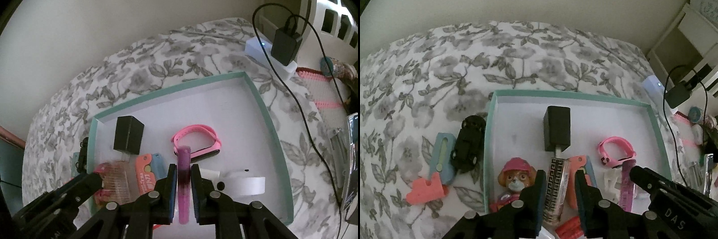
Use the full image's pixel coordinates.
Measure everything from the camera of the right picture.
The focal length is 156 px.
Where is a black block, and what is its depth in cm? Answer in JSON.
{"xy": [557, 128], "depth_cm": 18.8}
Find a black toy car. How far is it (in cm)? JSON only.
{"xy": [468, 143], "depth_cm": 17.0}
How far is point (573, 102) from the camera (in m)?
0.249
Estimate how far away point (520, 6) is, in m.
0.316
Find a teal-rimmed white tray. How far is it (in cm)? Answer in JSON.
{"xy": [570, 96], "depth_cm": 23.8}
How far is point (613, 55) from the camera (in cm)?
36.1
